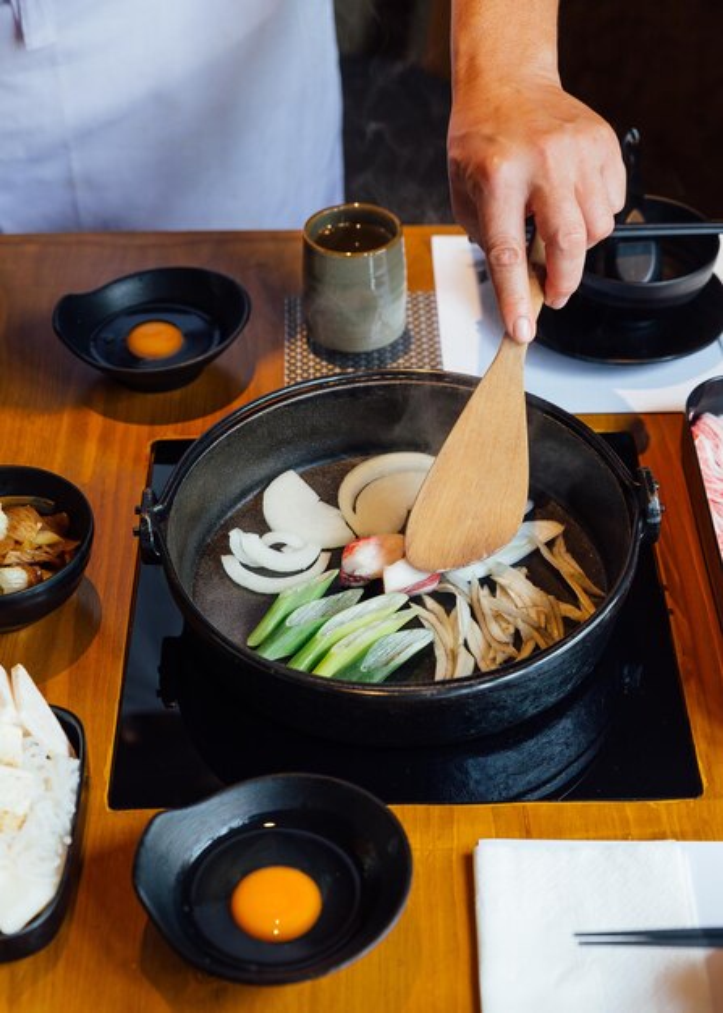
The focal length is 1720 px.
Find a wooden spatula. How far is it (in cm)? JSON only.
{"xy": [479, 465], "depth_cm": 91.0}
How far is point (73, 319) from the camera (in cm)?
105.2
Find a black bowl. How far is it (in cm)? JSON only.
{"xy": [275, 839], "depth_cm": 78.4}
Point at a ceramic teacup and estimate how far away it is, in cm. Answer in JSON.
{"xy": [355, 277], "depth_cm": 102.1}
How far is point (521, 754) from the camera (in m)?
0.85
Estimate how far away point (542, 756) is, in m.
0.85
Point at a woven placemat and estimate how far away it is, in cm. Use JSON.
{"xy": [382, 358], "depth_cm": 107.1}
